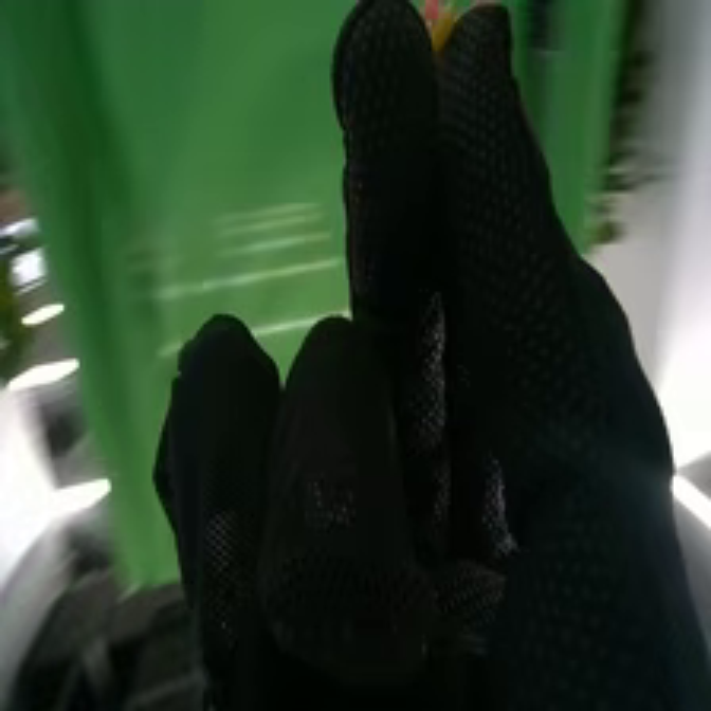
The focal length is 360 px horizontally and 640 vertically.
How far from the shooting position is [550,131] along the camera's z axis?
4.149ft

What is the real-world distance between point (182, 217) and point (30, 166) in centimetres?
37.8

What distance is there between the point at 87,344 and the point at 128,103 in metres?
0.434

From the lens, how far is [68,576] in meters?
2.843

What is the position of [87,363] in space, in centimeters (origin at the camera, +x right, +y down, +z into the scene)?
(-84.5, 1.9, 110.6)

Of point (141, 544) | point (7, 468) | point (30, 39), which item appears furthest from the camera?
point (7, 468)

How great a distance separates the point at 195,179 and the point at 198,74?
0.570 ft

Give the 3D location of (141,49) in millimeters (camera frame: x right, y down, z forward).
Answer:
(-615, -483, 1005)

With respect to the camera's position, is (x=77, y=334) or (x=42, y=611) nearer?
(x=77, y=334)

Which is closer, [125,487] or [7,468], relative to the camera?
[125,487]

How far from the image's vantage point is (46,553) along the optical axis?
9.042ft

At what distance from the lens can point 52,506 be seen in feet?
9.353

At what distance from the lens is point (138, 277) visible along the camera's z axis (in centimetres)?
114.3

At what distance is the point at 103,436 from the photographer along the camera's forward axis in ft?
3.833

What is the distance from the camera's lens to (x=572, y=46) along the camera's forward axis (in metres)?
1.207

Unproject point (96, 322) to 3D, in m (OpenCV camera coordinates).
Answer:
(-0.825, -0.054, 1.119)

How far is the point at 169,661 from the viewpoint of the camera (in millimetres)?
2049

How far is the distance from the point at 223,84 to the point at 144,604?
84.03 inches

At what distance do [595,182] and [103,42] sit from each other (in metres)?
1.630

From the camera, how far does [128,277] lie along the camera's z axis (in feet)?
3.726

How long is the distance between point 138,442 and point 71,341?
0.882ft

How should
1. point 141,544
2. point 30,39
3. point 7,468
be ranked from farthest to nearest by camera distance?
point 7,468 > point 141,544 > point 30,39

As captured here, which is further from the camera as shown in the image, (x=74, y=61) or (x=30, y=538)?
(x=30, y=538)
